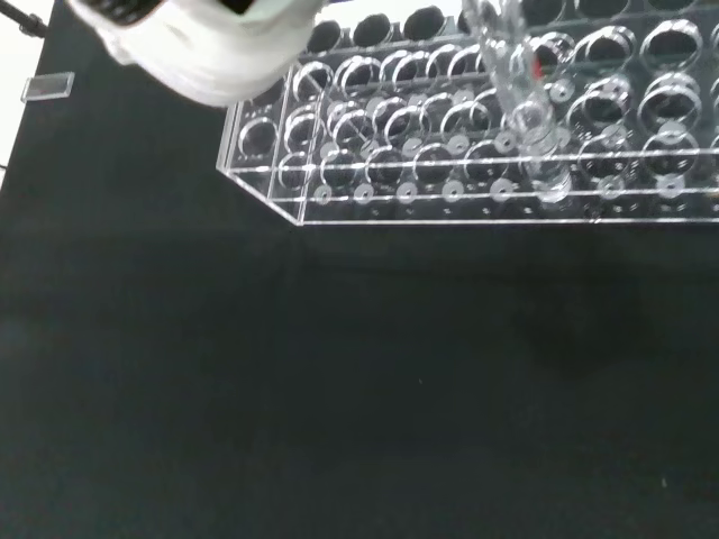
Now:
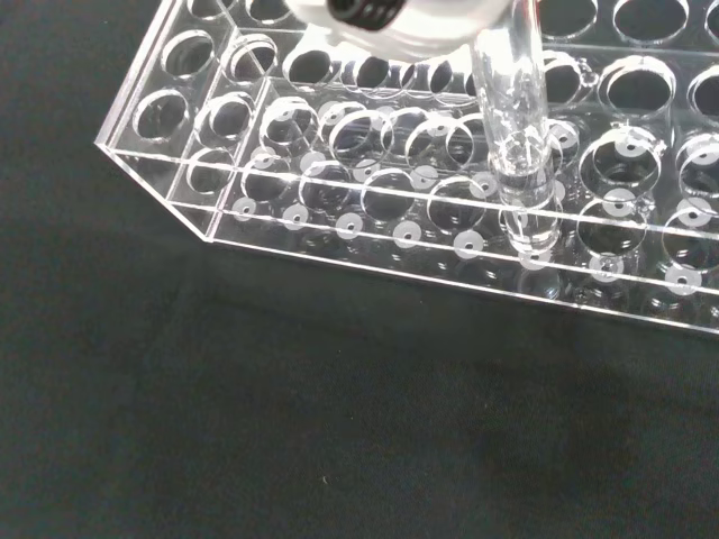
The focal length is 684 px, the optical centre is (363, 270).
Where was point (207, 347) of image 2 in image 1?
[316, 303]
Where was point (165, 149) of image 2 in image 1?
[266, 162]
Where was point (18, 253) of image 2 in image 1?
[159, 260]
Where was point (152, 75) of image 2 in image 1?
[244, 111]
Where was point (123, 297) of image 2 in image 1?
[245, 277]
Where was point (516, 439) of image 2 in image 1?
[558, 326]
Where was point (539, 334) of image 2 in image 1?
[564, 246]
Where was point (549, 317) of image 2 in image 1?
[571, 233]
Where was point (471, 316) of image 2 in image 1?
[510, 242]
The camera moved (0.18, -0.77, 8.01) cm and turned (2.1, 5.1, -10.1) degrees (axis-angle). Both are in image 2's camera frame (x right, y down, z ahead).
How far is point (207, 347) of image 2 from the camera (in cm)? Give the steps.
Same point in image 1: (316, 303)
Lens distortion: small
Corrected for the turn = (316, 303) rotated by (-2.1, -5.1, 10.1) degrees = (247, 314)
Parallax in x = 247 - 207 = 40 px
Pixels from centre = 247 - 363 = -116 px
Depth = (focal length · move right - pixels from centre · move ahead) / parallax = (684 · 0.18 - (-116) · 8.01) / 40 = (123.12 - (-929.16)) / 40 = 1052.28 / 40 = 26.3 cm
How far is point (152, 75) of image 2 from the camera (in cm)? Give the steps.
Same point in image 1: (244, 111)
Lens distortion: small
Corrected for the turn = (244, 111) rotated by (-2.1, -5.1, 10.1) degrees = (210, 111)
Parallax in x = 210 - 152 = 58 px
Pixels from centre = 210 - 363 = -153 px
Depth = (focal length · move right - pixels from centre · move ahead) / parallax = (684 · 0.18 - (-153) · 8.01) / 58 = (123.12 - (-1225.53)) / 58 = 1348.65 / 58 = 23.3 cm
